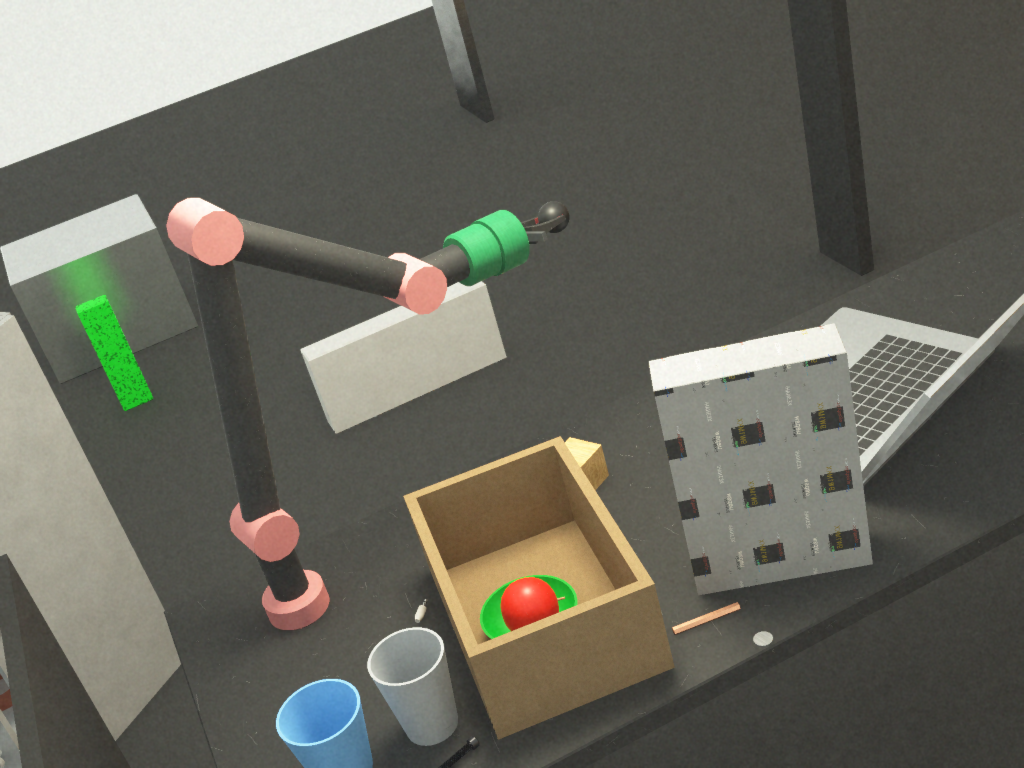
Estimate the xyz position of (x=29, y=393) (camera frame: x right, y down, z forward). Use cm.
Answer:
(-79.8, 1.6, 221.0)

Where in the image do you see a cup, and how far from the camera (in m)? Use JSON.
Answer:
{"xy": [421, 696], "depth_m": 1.350}

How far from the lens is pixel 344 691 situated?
1384 mm

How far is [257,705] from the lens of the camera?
1.51 m

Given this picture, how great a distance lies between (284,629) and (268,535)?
0.460 ft

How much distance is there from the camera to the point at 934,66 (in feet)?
13.26

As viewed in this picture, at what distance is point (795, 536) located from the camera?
1.44 m

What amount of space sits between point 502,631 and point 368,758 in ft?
0.70

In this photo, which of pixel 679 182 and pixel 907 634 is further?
pixel 679 182

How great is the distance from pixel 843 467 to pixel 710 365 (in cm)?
18.3

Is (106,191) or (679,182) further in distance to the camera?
(106,191)

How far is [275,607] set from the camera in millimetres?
1594

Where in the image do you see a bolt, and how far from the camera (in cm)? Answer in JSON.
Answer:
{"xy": [461, 752], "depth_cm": 137.0}

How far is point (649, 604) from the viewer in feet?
4.45

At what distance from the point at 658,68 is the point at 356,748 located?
141.28 inches

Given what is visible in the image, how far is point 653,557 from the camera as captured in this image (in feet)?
5.12

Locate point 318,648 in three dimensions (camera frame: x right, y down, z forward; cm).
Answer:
(-22.7, 31.0, 156.8)

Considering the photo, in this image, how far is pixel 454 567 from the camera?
1627 mm

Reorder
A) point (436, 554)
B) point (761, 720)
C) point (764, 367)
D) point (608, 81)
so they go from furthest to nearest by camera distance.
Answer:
point (608, 81), point (761, 720), point (436, 554), point (764, 367)
